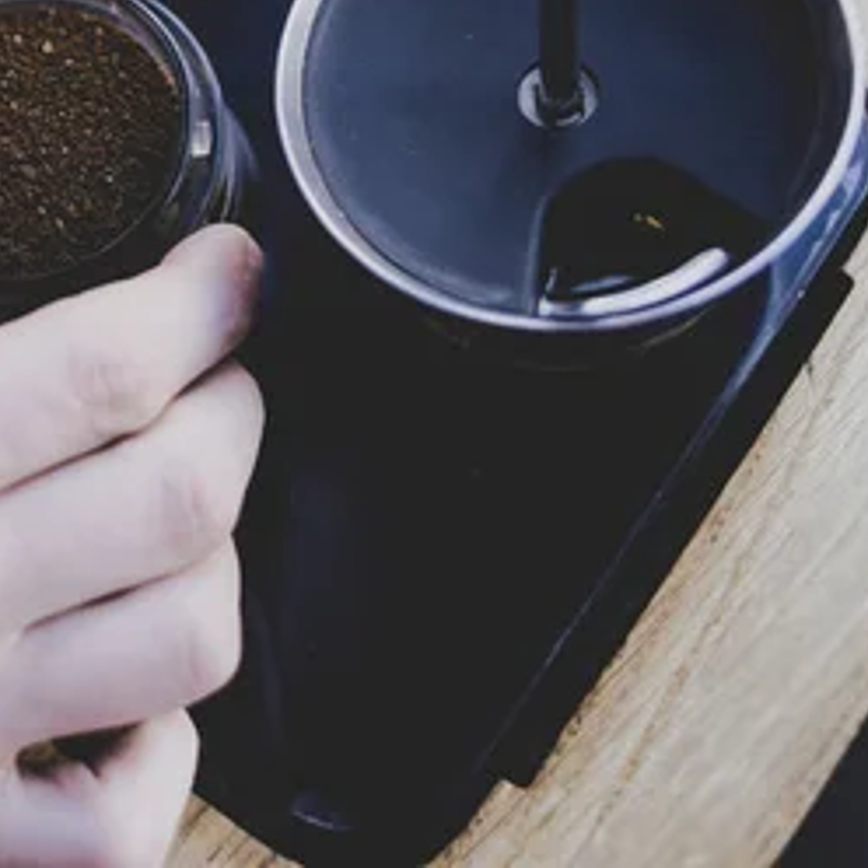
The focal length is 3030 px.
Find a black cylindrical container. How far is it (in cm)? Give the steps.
Location: (656, 85)
Edge pixels: (285, 113), (859, 85)
Apparent size = √((859 - 285)² + (113 - 85)²) = 575 px
Actual size ≈ 9.7 cm
Depth = focal length × actual size / apparent size = 3030 × 9.7 / 575 = 51.1 cm
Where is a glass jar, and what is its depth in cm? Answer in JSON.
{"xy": [141, 239], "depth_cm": 52.4}
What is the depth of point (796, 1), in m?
0.51
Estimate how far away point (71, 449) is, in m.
0.51
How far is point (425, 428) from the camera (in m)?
0.55
